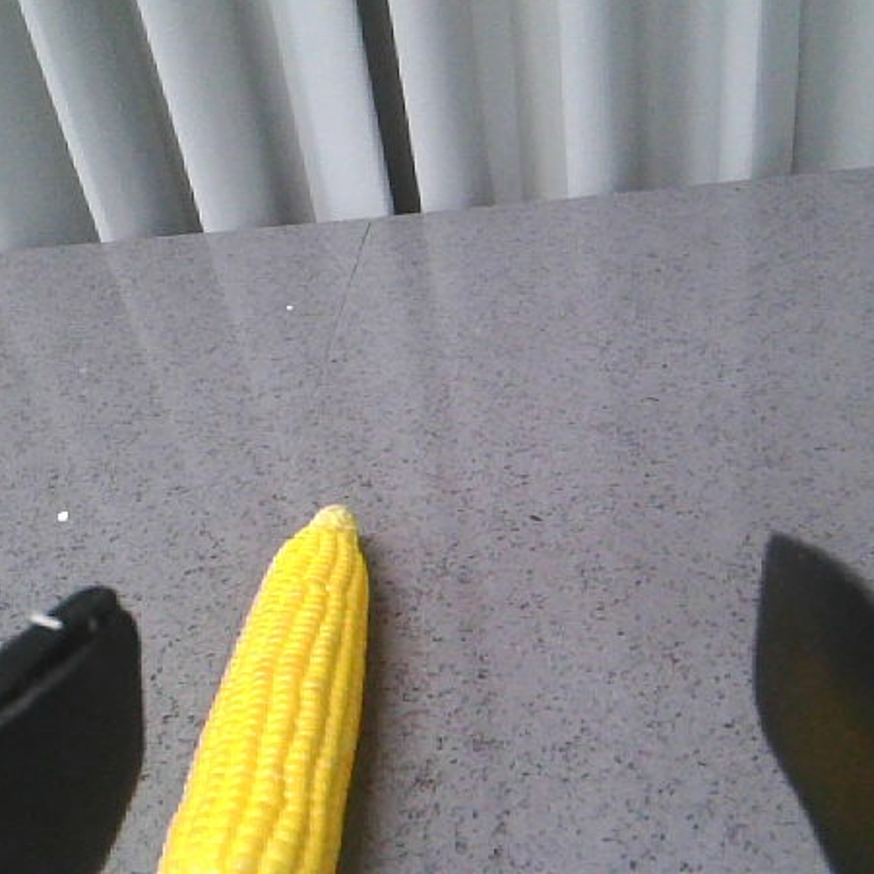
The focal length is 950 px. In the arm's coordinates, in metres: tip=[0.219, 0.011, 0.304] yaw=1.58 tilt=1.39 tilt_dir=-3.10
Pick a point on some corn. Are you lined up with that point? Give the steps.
Corn: at (262, 805)
Spot straight below the gripper: below the image
Offset right in the image ≈ -0.078 m
Offset up in the image ≈ 0.087 m
Image right, in the arm's axes = (cos(yaw), sin(yaw)) = (cos(1.58), sin(1.58)) = (-0.009, 1.000)
Image up, in the arm's axes = (-sin(yaw), cos(yaw)) = (-1.000, -0.009)
Move = offset right × image right + offset up × image up = -0.078 × (-0.009, 1.000) + 0.087 × (-1.000, -0.009) = (-0.086, -0.079) m
Target = tip + move = (0.219, 0.011) + (-0.086, -0.079) = (0.133, -0.068) m
Distance to move = √((-0.086)² + (-0.079)²) = 0.117 m
Lined up (within 0.02 m)? 0.117 ≥ 0.02, so no
